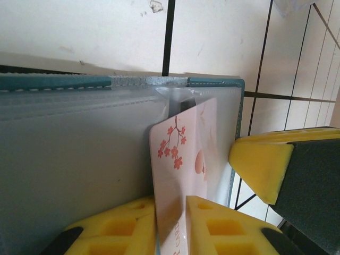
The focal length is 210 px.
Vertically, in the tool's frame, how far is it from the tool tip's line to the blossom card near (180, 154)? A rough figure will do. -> Around 2 centimetres up, I think.
